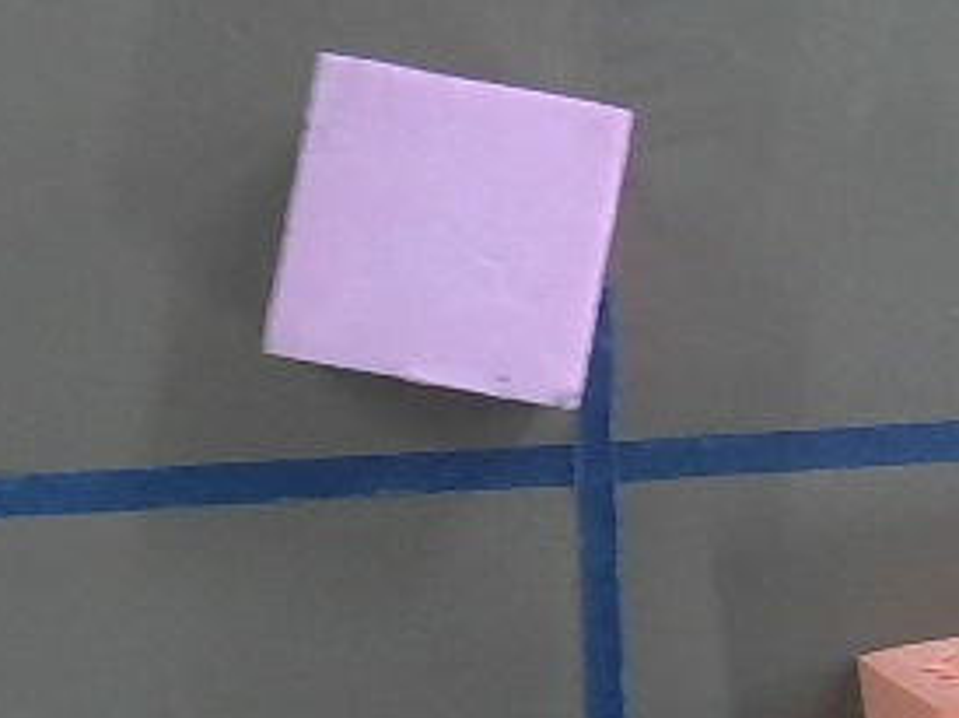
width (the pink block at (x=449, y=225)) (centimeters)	6
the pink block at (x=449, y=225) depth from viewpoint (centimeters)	33
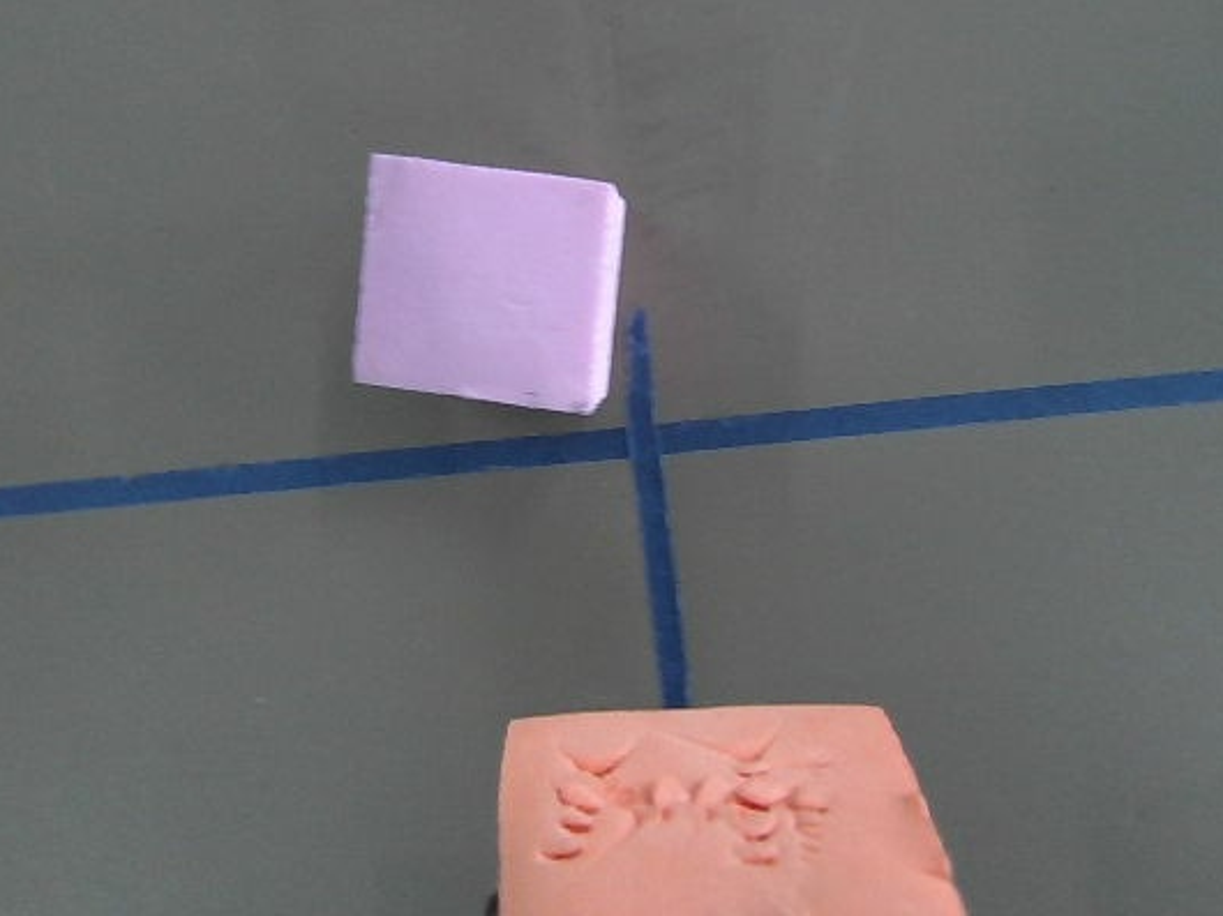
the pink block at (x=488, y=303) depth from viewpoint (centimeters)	27
